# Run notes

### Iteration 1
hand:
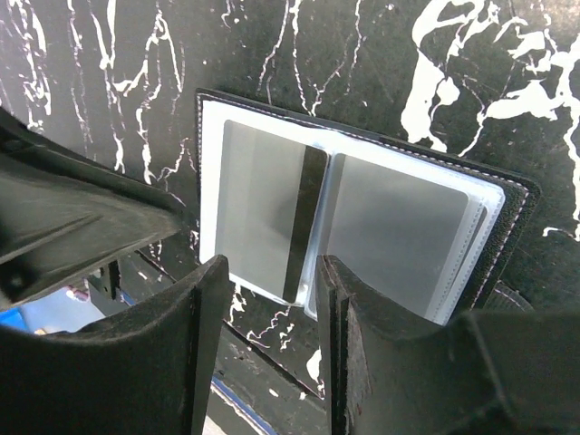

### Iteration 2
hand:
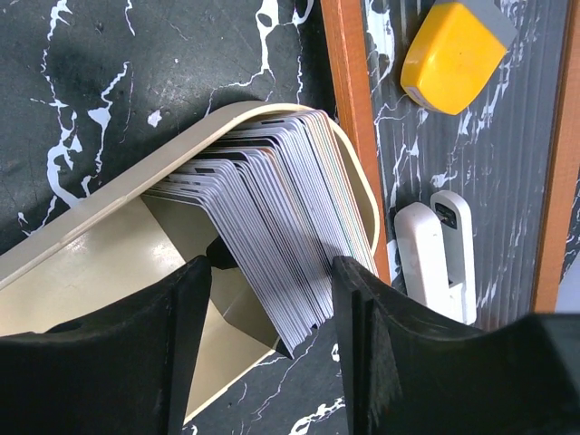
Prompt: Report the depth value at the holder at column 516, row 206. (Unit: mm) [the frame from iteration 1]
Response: approximately 116 mm

